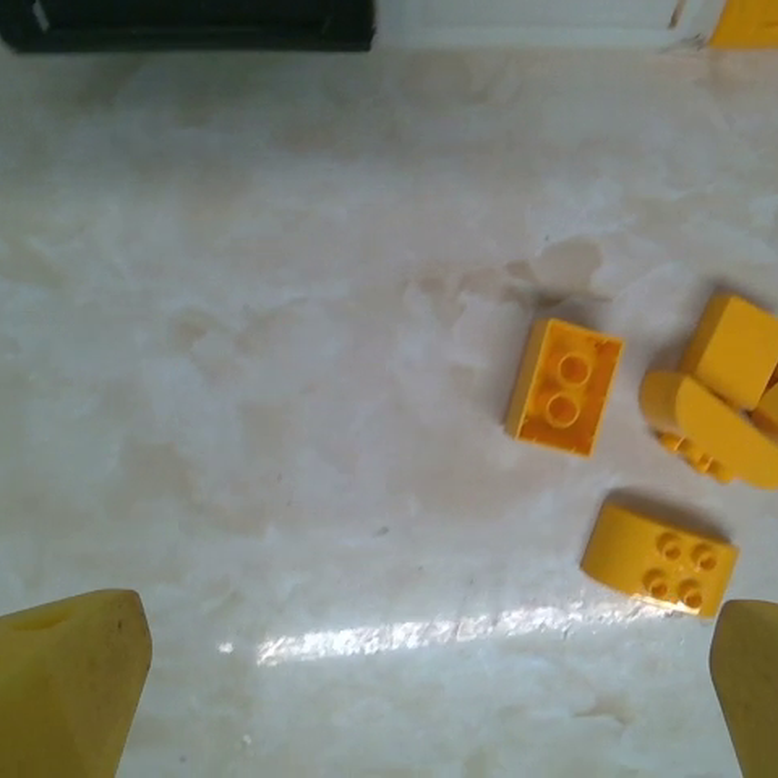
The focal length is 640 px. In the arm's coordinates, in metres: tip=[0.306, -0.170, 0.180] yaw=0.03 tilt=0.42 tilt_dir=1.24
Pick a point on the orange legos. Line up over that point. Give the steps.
Orange legos: at (697, 425)
Where the gripper would land: (366, 453)
Gap right in the picture ≈ 0.122 m
Gap up in the picture ≈ 0.014 m
Picture right, in the arm's axes = (cos(yaw), sin(yaw)) = (cos(0.03), sin(0.03)) = (1.000, 0.030)
Picture up, in the arm's axes = (-sin(yaw), cos(yaw)) = (-0.030, 1.000)
Move = gap right * picture right + gap up * picture up = 0.122 * (1.000, 0.030) + 0.014 * (-0.030, 1.000) = (0.122, 0.018) m
Target = tip + move = (0.306, -0.170) + (0.122, 0.018) = (0.428, -0.152) m
Distance to move = sqrt(0.122^2 + 0.018^2) = 0.123 m
Lined up already (within 0.02 m)? 0.123 >= 0.02, so no
